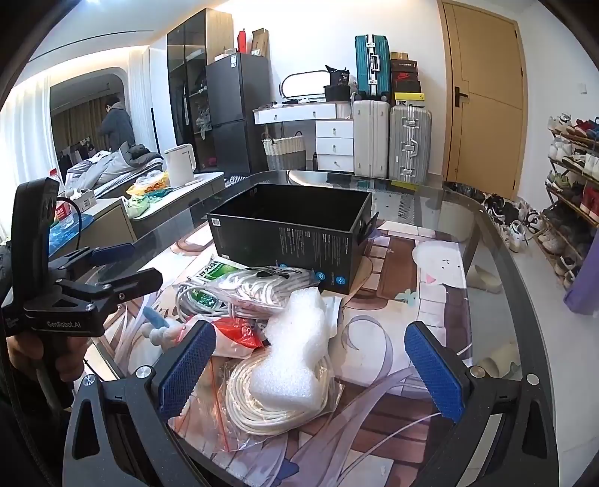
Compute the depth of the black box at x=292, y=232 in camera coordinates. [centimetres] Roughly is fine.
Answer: 22 centimetres.
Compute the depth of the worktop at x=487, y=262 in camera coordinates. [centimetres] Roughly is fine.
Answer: 27 centimetres.
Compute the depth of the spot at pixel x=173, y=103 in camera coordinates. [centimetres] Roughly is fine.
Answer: 209 centimetres.
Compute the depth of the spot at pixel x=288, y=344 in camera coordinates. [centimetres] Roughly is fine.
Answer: 13 centimetres.
